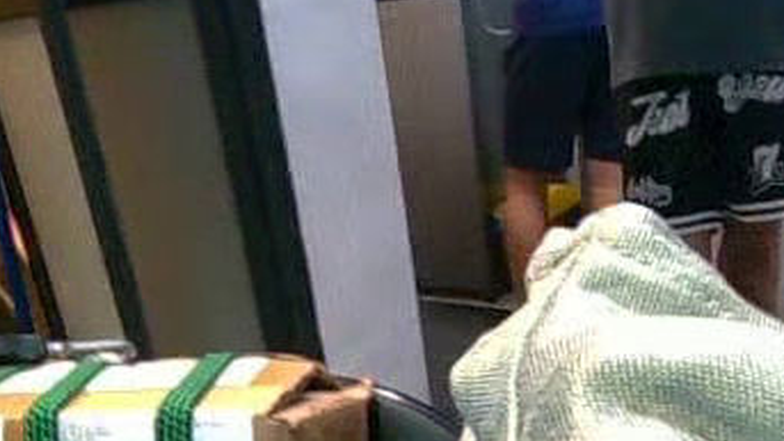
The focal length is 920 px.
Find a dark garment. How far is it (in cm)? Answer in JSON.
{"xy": [737, 147], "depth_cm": 105.1}
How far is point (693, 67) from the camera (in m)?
1.043
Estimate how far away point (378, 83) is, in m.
1.070
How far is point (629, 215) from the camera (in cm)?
10.6
